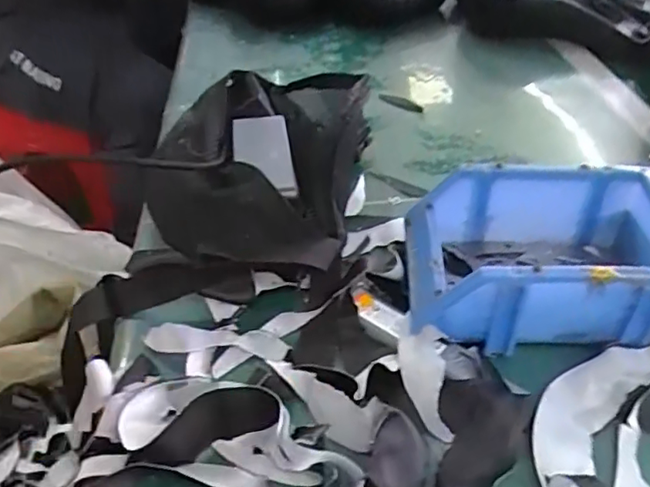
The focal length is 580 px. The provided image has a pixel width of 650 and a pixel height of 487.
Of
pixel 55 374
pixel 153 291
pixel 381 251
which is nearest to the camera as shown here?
pixel 153 291

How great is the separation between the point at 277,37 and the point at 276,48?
3.2 centimetres

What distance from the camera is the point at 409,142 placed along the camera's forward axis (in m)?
0.652

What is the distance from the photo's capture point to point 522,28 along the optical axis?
0.897m

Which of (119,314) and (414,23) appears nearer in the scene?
(119,314)

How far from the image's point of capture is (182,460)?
0.337 m

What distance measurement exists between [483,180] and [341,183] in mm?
107

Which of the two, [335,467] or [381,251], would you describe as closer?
[335,467]

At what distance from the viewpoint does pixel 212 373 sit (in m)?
0.386

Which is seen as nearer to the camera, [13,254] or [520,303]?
[520,303]

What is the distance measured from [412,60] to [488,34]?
169mm

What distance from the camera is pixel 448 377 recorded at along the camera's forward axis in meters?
0.357

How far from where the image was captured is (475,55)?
0.962 m

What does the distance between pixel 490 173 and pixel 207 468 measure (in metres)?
0.276

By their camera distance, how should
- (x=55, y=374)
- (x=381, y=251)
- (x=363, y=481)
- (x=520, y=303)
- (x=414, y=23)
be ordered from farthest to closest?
(x=414, y=23) → (x=55, y=374) → (x=381, y=251) → (x=520, y=303) → (x=363, y=481)

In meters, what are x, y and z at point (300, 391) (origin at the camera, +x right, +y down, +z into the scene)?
(-0.015, 0.092, 0.362)

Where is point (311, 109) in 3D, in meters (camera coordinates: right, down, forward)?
(-0.015, -0.155, 0.673)

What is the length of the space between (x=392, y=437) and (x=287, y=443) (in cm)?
5.9

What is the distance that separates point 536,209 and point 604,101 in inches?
12.46

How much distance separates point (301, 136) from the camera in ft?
1.940

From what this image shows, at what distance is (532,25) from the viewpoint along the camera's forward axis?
2.933 feet

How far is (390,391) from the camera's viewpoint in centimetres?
36.5

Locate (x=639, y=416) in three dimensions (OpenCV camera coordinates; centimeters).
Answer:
(19.1, 10.5, 34.1)
